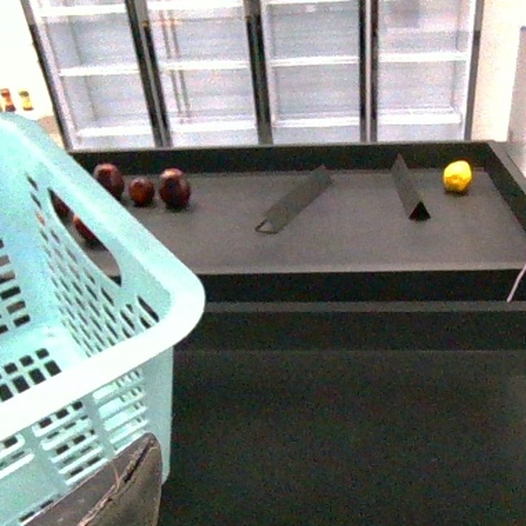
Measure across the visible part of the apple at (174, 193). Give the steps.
Actual size: about 8.7 cm
Endpoints: (174, 169), (174, 209)
Size in pixels = 209 - 169 = 40 px
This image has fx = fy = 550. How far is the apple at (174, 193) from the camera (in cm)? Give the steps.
Depth = focal length * actual size / size in pixels = 550 * 8.7 / 40 = 119.6 cm
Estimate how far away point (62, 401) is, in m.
0.245
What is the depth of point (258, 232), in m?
1.130
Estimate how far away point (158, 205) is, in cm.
126.4
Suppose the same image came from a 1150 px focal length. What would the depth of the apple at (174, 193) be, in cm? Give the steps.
Depth = focal length * actual size / size in pixels = 1150 * 8.7 / 40 = 250.1 cm
